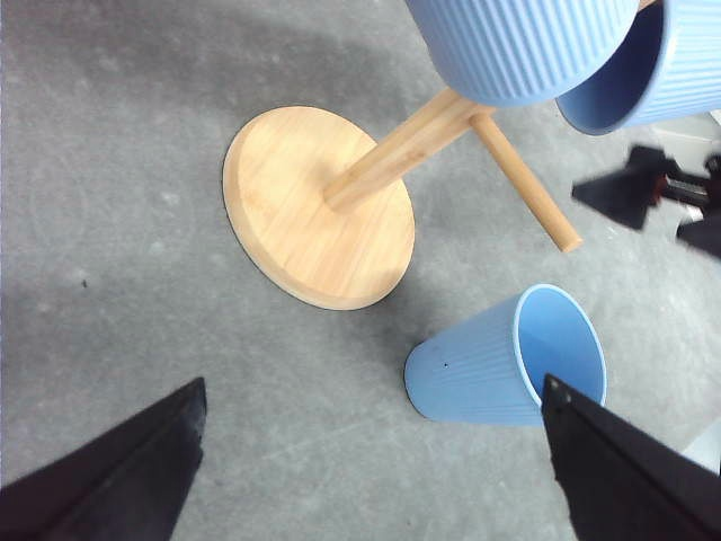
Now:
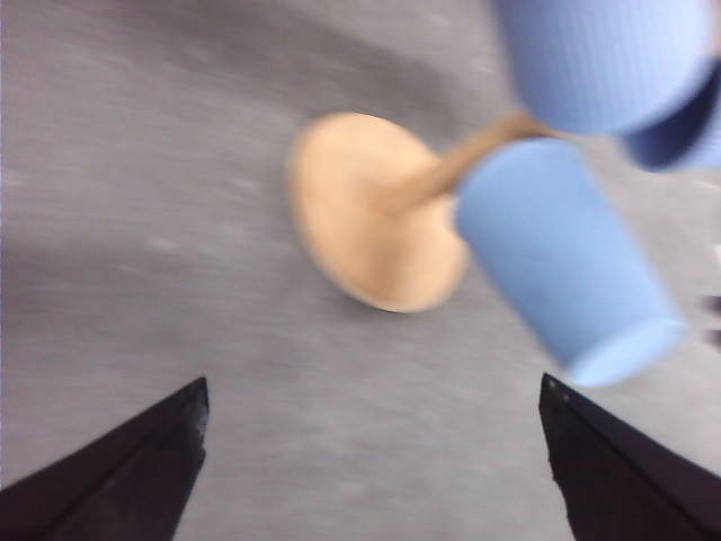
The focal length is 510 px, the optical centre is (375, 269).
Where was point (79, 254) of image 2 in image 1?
out of view
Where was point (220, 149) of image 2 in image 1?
[139, 162]
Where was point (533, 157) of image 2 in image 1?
moved
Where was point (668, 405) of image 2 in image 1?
[643, 368]
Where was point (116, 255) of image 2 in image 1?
[31, 291]
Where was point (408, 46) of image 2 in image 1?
[342, 29]
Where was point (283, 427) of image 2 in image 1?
[235, 449]
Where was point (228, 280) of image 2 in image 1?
[160, 302]
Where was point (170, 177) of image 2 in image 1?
[85, 199]
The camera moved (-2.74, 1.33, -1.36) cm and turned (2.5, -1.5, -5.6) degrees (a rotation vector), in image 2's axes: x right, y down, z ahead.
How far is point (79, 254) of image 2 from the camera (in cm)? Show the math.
Same point in image 1: out of view, so can't triangulate
Depth ≈ 25.9 cm
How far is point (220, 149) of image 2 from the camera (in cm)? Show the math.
Same point in image 1: (139, 162)
Lens distortion: small
Corrected for the turn = (139, 162) rotated by (-2.5, 1.5, 5.6) degrees = (167, 165)
Shift in x = 167 − 220 = -53 px
Pixels from centre = 167 − 375 = -208 px
Depth = (focal length × move right − pixels from centre × move ahead) ÷ shift = (510 × (-2.74) − (-208) × (-1.36)) ÷ (-53) = (-1397.4 − 282.88) ÷ (-53) = -1680.28 ÷ (-53) = 31.7 cm
